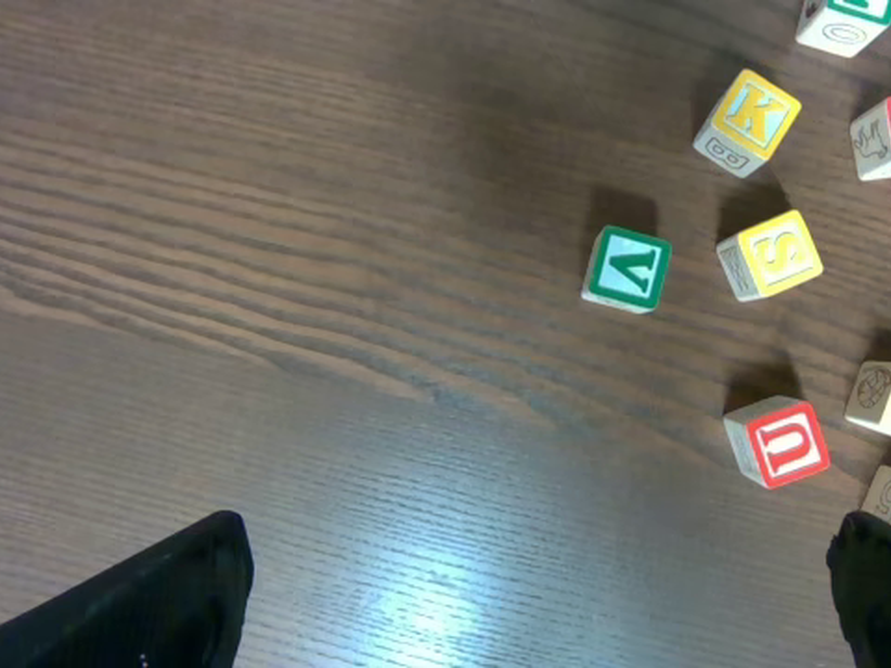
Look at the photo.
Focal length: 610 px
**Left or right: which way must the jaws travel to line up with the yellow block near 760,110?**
right

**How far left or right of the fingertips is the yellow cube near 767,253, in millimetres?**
right: 100 millimetres

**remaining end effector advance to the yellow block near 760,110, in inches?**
8 inches

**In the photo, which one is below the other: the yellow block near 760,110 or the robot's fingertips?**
the robot's fingertips

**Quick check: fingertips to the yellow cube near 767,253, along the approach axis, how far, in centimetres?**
18 centimetres

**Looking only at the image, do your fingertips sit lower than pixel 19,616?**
no

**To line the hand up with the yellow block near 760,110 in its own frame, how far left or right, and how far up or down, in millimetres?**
right: 98 millimetres, up: 46 millimetres

